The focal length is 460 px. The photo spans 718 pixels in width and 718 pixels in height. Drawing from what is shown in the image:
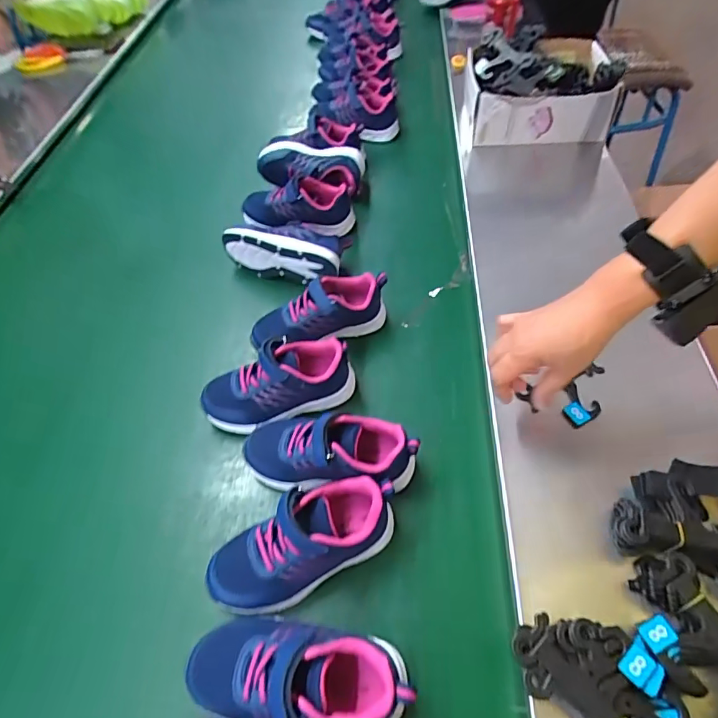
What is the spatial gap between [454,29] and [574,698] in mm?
1426

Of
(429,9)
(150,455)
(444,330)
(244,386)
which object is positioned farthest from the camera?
(429,9)

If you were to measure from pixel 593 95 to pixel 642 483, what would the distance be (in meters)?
0.60

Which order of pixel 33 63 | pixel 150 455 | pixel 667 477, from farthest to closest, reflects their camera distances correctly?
1. pixel 33 63
2. pixel 150 455
3. pixel 667 477

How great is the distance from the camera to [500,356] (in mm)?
436

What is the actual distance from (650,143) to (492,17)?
1.14 metres

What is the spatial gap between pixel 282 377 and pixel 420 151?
0.63 m

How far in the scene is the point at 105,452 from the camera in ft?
2.99

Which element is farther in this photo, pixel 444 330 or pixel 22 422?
pixel 22 422

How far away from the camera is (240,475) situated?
0.49 meters

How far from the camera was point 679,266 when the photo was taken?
0.34m

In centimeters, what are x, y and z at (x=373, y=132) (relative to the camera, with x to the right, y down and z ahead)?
(2.7, -42.3, 86.1)

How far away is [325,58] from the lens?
3.479ft

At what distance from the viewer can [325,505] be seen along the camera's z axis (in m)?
0.41

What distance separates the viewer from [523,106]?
734 mm

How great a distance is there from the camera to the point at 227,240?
0.64 metres

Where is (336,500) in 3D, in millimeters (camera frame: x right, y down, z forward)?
(-21, 135, 440)

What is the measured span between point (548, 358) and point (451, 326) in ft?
0.72

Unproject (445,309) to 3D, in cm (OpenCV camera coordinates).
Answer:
(11.6, -6.7, 62.0)

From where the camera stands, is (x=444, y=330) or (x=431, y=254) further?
(x=431, y=254)

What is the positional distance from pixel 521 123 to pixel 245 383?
62.2cm

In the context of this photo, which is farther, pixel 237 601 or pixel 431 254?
pixel 431 254

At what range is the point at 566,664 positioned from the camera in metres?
0.34
